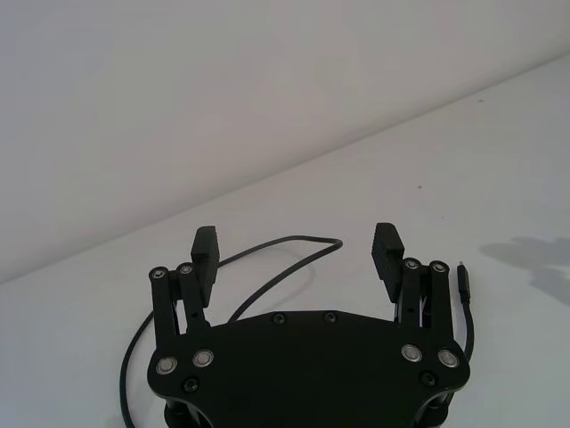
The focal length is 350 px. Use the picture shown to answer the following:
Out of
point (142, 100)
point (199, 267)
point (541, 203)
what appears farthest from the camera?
point (142, 100)

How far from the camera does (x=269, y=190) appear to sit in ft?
1.709

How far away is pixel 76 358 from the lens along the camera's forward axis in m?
0.335

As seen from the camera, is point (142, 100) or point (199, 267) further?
point (142, 100)

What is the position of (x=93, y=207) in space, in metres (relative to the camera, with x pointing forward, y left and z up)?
(0.477, 0.263, 0.015)

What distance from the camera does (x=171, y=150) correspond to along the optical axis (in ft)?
1.563

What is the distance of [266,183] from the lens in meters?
0.542

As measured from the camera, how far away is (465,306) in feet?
0.916

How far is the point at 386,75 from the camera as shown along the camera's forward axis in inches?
21.30

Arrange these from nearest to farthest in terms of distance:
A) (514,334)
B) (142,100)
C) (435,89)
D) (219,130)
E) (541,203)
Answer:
(514,334) → (541,203) → (142,100) → (219,130) → (435,89)

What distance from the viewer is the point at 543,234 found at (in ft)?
1.065

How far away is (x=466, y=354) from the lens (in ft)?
0.809

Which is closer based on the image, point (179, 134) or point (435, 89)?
point (179, 134)

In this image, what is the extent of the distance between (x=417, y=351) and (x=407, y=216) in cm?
31.2

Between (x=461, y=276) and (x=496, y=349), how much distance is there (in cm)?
6.9

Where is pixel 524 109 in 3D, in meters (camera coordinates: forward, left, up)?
(0.542, -0.372, 0.170)

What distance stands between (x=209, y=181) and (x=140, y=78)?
167mm

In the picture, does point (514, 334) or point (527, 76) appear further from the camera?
point (527, 76)

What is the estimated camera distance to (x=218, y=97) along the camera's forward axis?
0.461 meters

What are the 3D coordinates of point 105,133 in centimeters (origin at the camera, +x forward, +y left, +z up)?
(43.2, 22.3, 10.5)

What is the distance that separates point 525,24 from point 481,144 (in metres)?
0.286

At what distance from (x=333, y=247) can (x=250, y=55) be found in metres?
0.267
